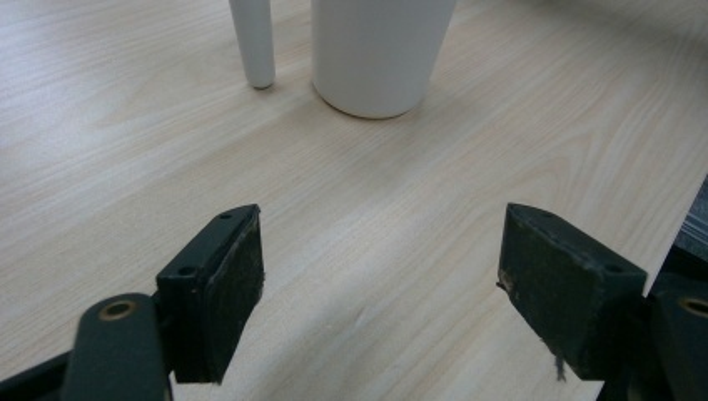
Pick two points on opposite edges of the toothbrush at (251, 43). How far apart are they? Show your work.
Physical size ≈ 1.7 cm
Edge pixels: (239, 45), (273, 42)
Size in the image = √((273 − 239)² + (45 − 42)²) = 34 px
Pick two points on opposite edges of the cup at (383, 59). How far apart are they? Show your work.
Physical size ≈ 6.7 cm
Edge pixels: (313, 59), (436, 59)
Size in the image = 436 − 313 = 123 px
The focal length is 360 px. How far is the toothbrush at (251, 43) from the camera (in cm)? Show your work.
Distance from the camera = focal length × physical size ÷ size in the image = 360 × 1.7 ÷ 34 = 18.0 cm
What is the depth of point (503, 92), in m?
0.240
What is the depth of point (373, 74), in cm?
18.5
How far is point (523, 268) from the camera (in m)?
0.089
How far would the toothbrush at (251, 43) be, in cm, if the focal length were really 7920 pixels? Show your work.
Distance from the camera = focal length × physical size ÷ size in the image = 7920 × 1.7 ÷ 34 = 396.0 cm
